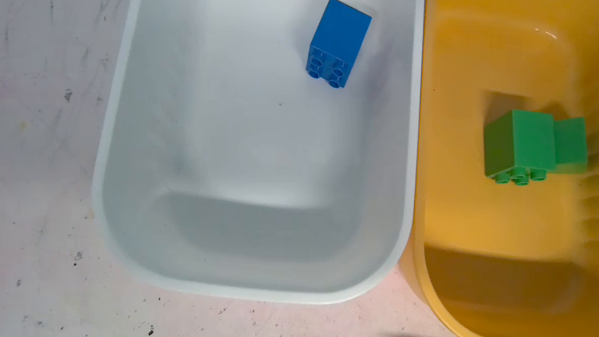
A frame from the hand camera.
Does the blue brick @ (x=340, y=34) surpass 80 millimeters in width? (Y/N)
N
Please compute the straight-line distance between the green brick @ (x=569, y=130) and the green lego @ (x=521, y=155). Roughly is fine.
Somewhere around 43 millimeters.
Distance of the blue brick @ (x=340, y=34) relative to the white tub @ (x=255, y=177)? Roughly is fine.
Around 107 millimeters, point to point.
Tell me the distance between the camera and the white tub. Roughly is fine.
It's roughly 239 millimeters from the lens.
